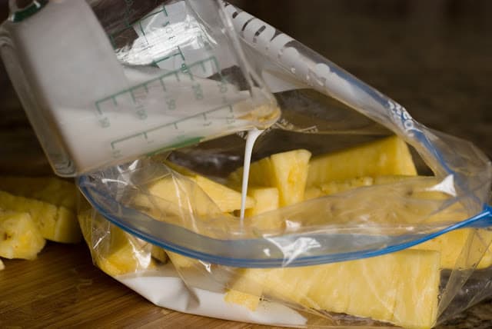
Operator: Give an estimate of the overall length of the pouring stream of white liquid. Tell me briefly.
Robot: The estimate for the length of the pouring stream of white liquid is 0.055 m.
